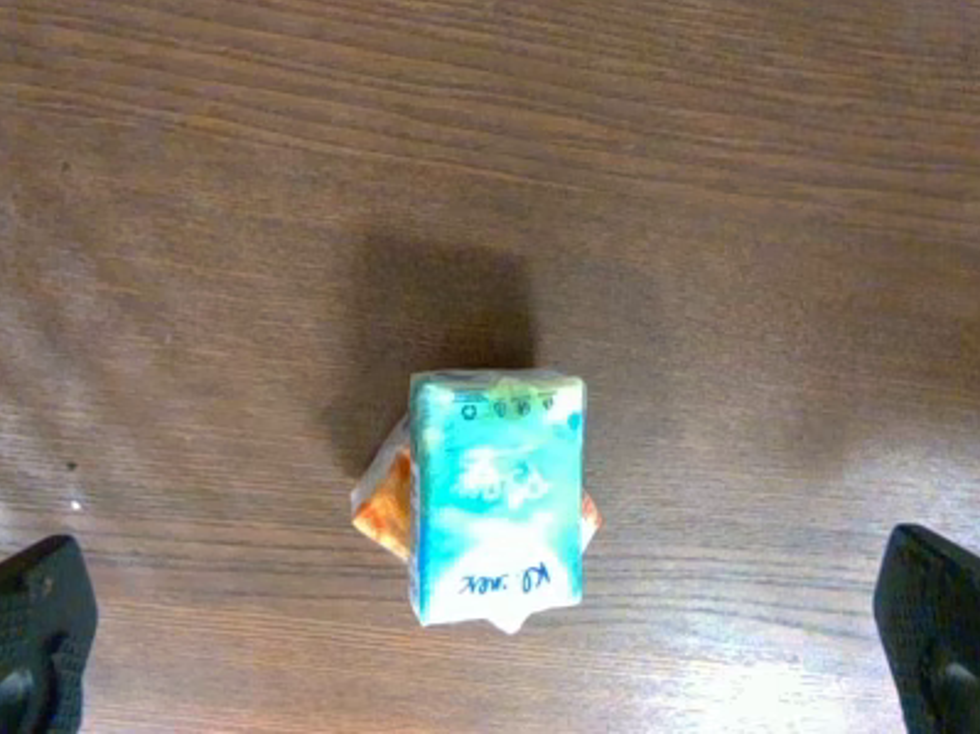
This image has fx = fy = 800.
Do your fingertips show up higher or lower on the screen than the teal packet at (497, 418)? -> lower
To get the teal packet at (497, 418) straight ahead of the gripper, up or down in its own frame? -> down
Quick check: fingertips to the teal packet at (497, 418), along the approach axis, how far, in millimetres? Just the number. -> 126
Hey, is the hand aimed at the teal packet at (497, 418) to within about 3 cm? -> no
